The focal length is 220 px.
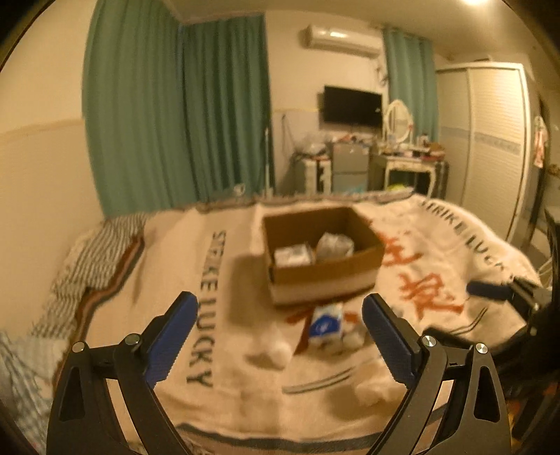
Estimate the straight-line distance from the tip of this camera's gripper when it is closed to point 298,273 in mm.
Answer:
204

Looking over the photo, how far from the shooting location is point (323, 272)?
0.335m

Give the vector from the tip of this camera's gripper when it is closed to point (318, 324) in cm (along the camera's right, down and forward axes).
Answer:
(6.5, 10.7, 19.0)

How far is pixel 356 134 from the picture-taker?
2128 mm

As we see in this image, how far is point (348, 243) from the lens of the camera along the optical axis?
0.429m

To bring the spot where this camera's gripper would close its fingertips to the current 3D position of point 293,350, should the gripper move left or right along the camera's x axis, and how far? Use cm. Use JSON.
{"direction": "right", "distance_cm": 2.5}

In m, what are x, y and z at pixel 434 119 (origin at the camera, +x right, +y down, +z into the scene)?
(2.087, -1.555, 2.003)

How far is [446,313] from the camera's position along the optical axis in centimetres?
30.5

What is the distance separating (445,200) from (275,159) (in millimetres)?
2210

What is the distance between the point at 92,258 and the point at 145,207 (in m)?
0.821

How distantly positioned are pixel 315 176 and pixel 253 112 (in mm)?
990

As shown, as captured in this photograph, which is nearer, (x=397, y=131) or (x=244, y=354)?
(x=244, y=354)

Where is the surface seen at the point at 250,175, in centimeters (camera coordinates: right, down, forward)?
(-30.9, -67.3, 233.2)

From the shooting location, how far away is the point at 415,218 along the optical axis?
609 mm

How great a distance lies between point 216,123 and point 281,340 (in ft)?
7.512

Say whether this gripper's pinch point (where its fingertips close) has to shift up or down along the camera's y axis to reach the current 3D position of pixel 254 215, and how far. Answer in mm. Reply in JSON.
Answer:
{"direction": "up", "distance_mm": 97}

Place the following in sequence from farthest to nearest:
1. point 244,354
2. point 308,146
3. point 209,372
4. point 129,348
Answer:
point 308,146 → point 244,354 → point 209,372 → point 129,348

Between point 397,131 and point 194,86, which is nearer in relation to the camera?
point 194,86

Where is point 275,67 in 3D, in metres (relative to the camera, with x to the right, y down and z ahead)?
(-0.023, -1.792, 1.785)

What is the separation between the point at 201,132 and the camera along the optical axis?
2030 millimetres

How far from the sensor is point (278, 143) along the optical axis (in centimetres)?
216.8

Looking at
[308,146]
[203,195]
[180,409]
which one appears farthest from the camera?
[203,195]

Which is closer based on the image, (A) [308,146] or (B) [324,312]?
(B) [324,312]

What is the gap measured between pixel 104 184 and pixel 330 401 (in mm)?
1176

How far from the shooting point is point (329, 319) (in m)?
0.322

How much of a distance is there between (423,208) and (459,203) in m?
2.177

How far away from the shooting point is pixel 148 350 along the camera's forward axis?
6.4cm
